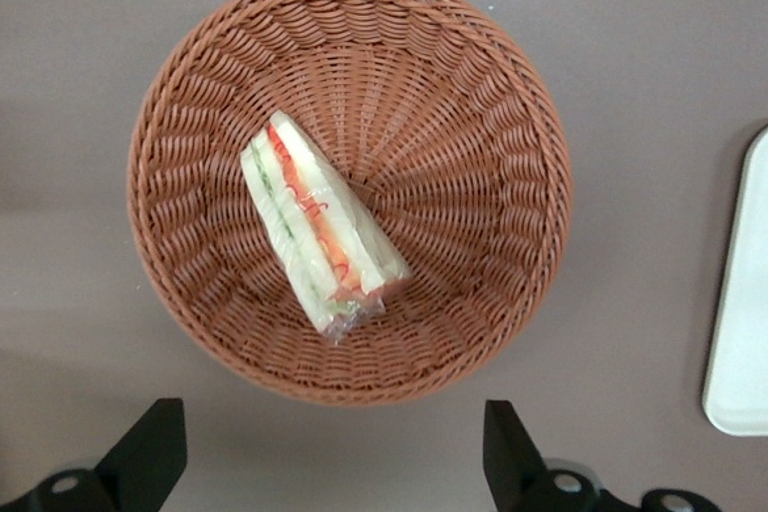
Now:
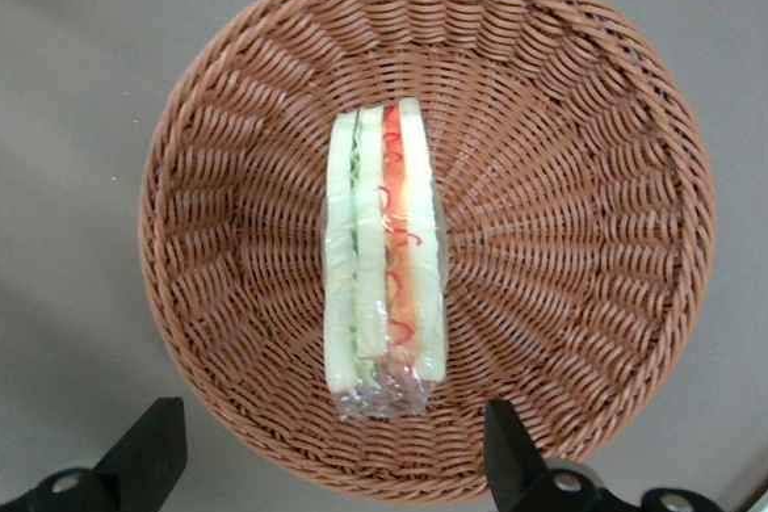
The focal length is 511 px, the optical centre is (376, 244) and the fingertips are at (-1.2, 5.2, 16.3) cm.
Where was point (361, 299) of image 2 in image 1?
[308, 265]
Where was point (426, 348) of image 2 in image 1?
[360, 270]
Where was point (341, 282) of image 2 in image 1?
[293, 261]
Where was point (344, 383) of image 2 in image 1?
[324, 323]
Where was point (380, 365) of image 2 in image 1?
[340, 299]
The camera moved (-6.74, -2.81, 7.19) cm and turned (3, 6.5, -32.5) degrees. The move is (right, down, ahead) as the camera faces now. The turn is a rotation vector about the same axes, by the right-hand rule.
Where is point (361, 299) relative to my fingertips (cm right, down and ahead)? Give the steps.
In image 1: (308, 265)
Lens distortion: small
Without the rotation = (308, 265) rotated by (-3, -6.5, 32.5) degrees = (243, 234)
Parallax in x = 243 − 361 = -118 px
Pixels from centre = 243 − 376 = -133 px
Depth = (focal length × move right − pixels from centre × move ahead) ÷ parallax = (511 × (-6.74) − (-133) × 7.19) ÷ (-118) = (-3444.14 − (-956.27)) ÷ (-118) = -2487.87 ÷ (-118) = 21.1 cm
Right of the camera = (x − centre x) × depth ÷ focal length = (361 − 376) × 21.1 ÷ 511 = -0.6 cm
Down from the camera = (y − centre y) × depth ÷ focal length = (299 − 244) × 21.1 ÷ 511 = 2.3 cm
From the fingertips = (right, down, depth) − fingertips = (-0.6, 2.3, 21.1) − (-1.2, 5.2, 16.3) = (0.6, -2.9, 4.8) cm
Between the fingers? no
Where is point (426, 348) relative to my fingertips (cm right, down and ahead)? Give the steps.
In image 1: (360, 270)
Lens distortion: small
Without the rotation = (360, 270) rotated by (-3, -6.5, 32.5) degrees = (285, 267)
Parallax in x = 285 − 426 = -141 px
Pixels from centre = 285 − 376 = -91 px
Depth = (focal length × move right − pixels from centre × move ahead) ÷ parallax = (511 × (-6.74) − (-91) × 7.19) ÷ (-141) = (-3444.14 − (-654.29)) ÷ (-141) = -2789.85 ÷ (-141) = 19.8 cm
Right of the camera = (x − centre x) × depth ÷ focal length = (426 − 376) × 19.8 ÷ 511 = 1.9 cm
Down from the camera = (y − centre y) × depth ÷ focal length = (348 − 244) × 19.8 ÷ 511 = 4.0 cm
From the fingertips = (right, down, depth) − fingertips = (1.9, 4.0, 19.8) − (-1.2, 5.2, 16.3) = (3.1, -1.2, 3.5) cm
Between the fingers? no
